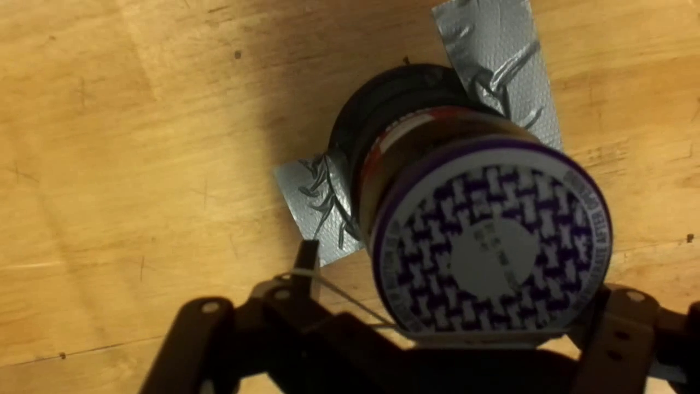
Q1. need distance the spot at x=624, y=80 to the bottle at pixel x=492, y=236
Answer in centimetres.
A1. The straight-line distance between the spot at x=624, y=80 and the bottle at pixel x=492, y=236 is 17.7 cm.

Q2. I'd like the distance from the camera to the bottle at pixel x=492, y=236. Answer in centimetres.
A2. The bottle at pixel x=492, y=236 lies at roughly 10.4 cm from the camera.

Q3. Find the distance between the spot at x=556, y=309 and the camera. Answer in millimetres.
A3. The spot at x=556, y=309 has a depth from the camera of 112 mm.

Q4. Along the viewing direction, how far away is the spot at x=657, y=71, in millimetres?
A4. Relative to the camera, the spot at x=657, y=71 sits at a depth of 217 mm.

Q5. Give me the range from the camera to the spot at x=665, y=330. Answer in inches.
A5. In camera coordinates, the spot at x=665, y=330 has a depth of 4.3 in.

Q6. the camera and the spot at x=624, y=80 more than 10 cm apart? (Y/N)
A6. Y

